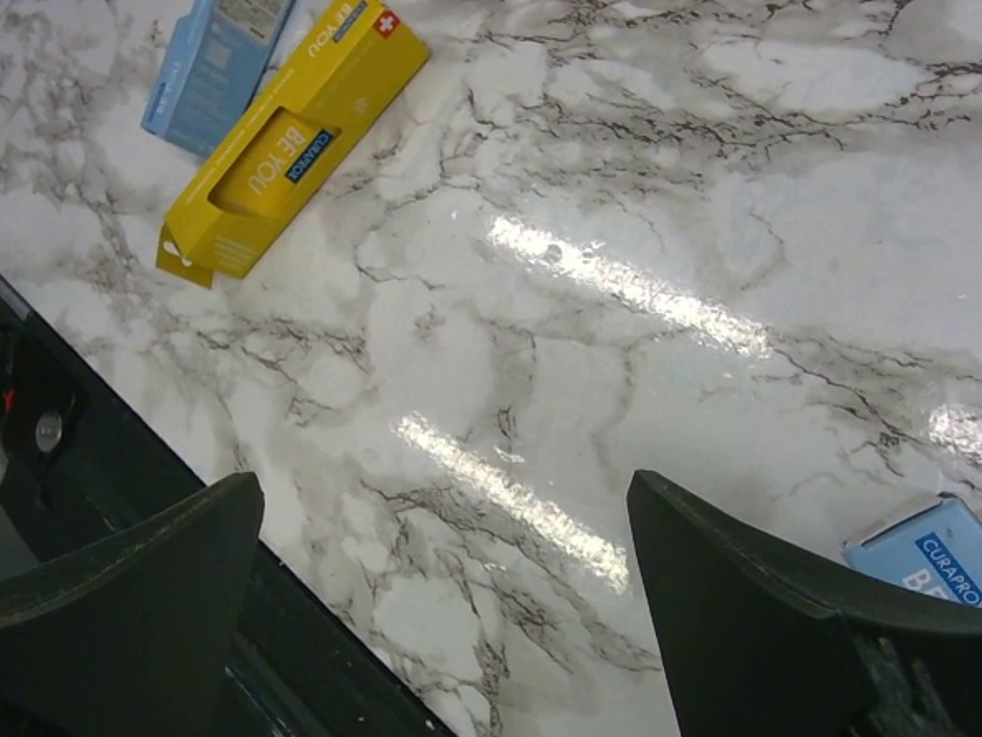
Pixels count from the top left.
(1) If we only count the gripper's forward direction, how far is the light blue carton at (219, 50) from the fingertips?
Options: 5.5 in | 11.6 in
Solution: 11.6 in
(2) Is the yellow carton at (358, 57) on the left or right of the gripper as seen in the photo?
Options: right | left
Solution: left
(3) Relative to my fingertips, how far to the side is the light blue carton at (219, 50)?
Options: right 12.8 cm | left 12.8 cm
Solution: left 12.8 cm
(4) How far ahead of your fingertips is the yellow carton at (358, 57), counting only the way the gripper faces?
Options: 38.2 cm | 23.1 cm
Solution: 23.1 cm
